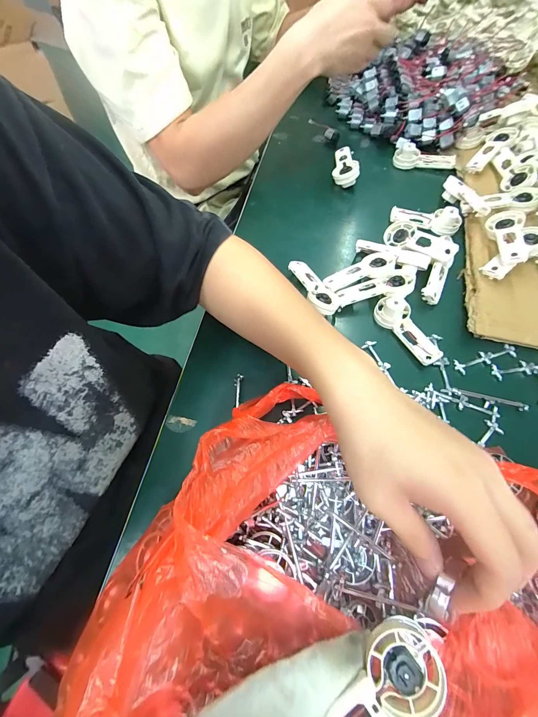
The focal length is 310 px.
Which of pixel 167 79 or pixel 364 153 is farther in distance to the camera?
pixel 364 153

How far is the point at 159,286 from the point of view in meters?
0.288

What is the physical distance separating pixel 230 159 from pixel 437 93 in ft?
1.134

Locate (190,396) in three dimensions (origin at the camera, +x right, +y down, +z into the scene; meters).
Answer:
(-0.086, 0.041, 0.340)

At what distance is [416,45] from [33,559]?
0.882m

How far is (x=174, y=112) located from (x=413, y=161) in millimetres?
374

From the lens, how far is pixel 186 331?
2.320 feet

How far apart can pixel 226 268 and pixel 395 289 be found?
20.3cm

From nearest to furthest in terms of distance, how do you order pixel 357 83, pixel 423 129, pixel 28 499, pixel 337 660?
pixel 337 660 < pixel 28 499 < pixel 423 129 < pixel 357 83

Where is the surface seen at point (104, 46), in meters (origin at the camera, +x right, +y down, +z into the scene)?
(-0.208, -0.396, 0.393)

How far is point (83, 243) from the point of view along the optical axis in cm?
22.7

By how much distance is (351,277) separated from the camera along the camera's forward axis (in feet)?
1.233

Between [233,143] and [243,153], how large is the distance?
0.77 inches

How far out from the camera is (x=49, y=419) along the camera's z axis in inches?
10.48

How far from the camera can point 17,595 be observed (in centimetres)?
27.4

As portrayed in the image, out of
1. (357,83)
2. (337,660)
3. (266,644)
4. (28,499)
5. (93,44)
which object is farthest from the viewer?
(357,83)

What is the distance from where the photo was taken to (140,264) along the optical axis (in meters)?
0.260

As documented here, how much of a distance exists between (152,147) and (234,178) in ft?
0.749

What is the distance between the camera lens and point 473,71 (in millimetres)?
499

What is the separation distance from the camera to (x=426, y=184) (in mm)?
520

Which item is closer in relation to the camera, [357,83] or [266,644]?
[266,644]

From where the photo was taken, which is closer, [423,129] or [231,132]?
[231,132]

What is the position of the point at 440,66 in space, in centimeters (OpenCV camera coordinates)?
(27.5, -46.9, 49.7)
